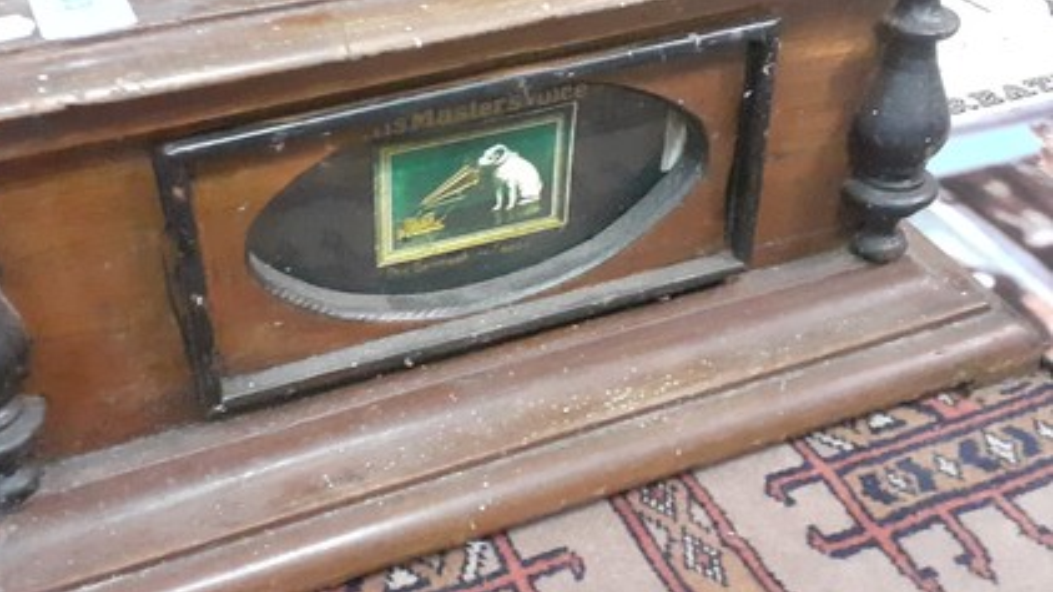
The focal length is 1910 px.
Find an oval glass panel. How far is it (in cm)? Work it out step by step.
Position in the image: (477, 203)
Opposite edges: (253, 268), (702, 143)
Span in the image = √((702 - 253)² + (268 - 143)²) = 466 px
True span ≈ 15.4 cm
Distance from the camera = focal length · true span / span in the image = 1910 · 15.4 / 466 = 63.1 cm
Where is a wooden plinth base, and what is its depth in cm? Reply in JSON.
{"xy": [370, 468], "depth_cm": 62.8}
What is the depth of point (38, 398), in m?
0.597
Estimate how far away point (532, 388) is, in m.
0.650
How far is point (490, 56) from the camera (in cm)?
57.7
